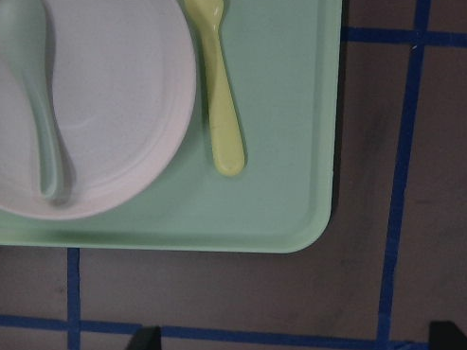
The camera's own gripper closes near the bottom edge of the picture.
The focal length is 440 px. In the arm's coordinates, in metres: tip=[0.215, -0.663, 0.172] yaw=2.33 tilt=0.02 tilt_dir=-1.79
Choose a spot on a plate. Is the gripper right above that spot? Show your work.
Plate: pixel (121, 76)
Spot straight below the gripper: (279, 234)
Gap right in the image ~ -0.107 m
Gap up in the image ~ 0.117 m
Image right, in the arm's axes = (cos(yaw), sin(yaw)) = (cos(2.33), sin(2.33)) = (-0.688, 0.725)
Image up, in the arm's axes = (-sin(yaw), cos(yaw)) = (-0.725, -0.688)
Move = gap right * image right + gap up * image up = -0.107 * (-0.688, 0.725) + 0.117 * (-0.725, -0.688) = (-0.011, -0.158) m
New position = tip + move = (0.215, -0.663) + (-0.011, -0.158) = (0.204, -0.821) m
Length of the move = sqrt((-0.011)**2 + (-0.158)**2) = 0.158 m
Lined up (within 0.02 m)? 0.158 >= 0.02, so no
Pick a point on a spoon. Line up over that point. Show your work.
Spoon: pixel (21, 21)
Spot straight below the gripper: (279, 234)
Gap right in the image ~ -0.172 m
Gap up in the image ~ 0.155 m
Image right, in the arm's axes = (cos(yaw), sin(yaw)) = (cos(2.33), sin(2.33)) = (-0.688, 0.725)
Image up, in the arm's axes = (-sin(yaw), cos(yaw)) = (-0.725, -0.688)
Move = gap right * image right + gap up * image up = -0.172 * (-0.688, 0.725) + 0.155 * (-0.725, -0.688) = (0.006, -0.231) m
New position = tip + move = (0.215, -0.663) + (0.006, -0.231) = (0.221, -0.894) m
Length of the move = sqrt(0.006**2 + (-0.231)**2) = 0.231 m
Lined up before the move (within 0.02 m)? 0.231 >= 0.02, so no
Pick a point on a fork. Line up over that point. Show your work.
Fork: pixel (204, 0)
Spot straight below the gripper: (279, 234)
Gap right in the image ~ -0.047 m
Gap up in the image ~ 0.164 m
Image right, in the arm's axes = (cos(yaw), sin(yaw)) = (cos(2.33), sin(2.33)) = (-0.688, 0.725)
Image up, in the arm's axes = (-sin(yaw), cos(yaw)) = (-0.725, -0.688)
Move = gap right * image right + gap up * image up = -0.047 * (-0.688, 0.725) + 0.164 * (-0.725, -0.688) = (-0.087, -0.147) m
New position = tip + move = (0.215, -0.663) + (-0.087, -0.147) = (0.128, -0.810) m
Length of the move = sqrt((-0.087)**2 + (-0.147)**2) = 0.171 m
Lined up before the move (within 0.02 m)? 0.171 >= 0.02, so no
